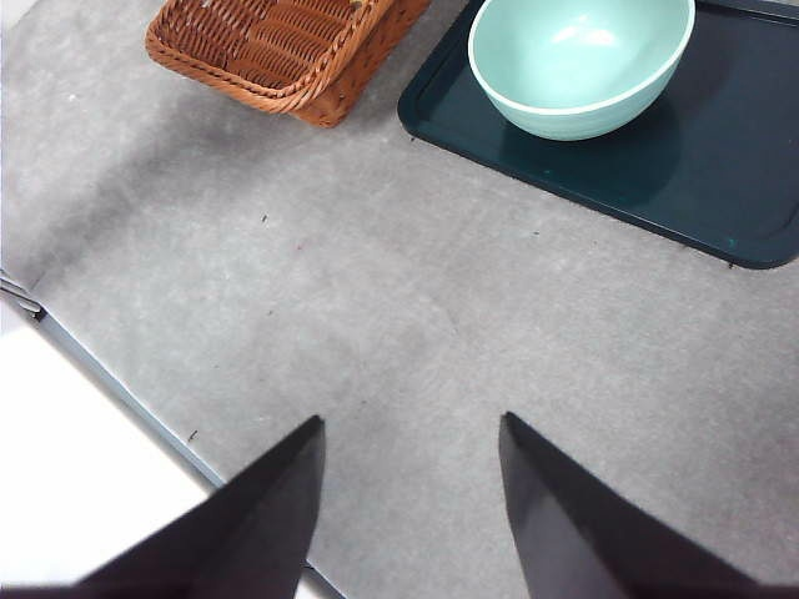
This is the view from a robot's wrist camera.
Relative to the end effector, the bowl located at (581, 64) falls on the right.
The end effector points straight at the tray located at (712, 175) after shifting 16.6 cm right and 2.2 cm up.
You point straight at the basket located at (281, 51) after moving 10.5 cm left and 9.3 cm up.
The axial distance from the jaws to the tray is 21.1 cm.
